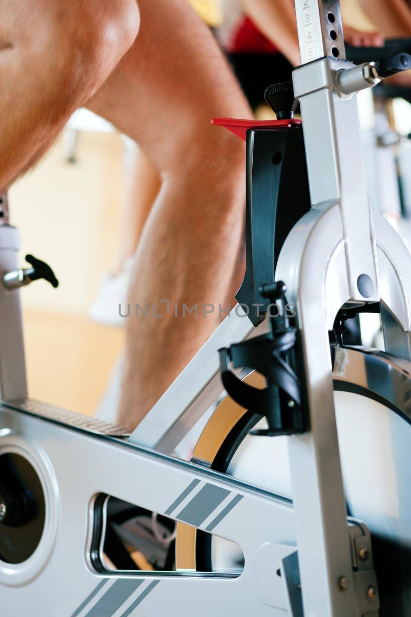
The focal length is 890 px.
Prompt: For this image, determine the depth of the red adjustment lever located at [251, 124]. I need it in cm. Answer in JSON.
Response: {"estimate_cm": 94.3}

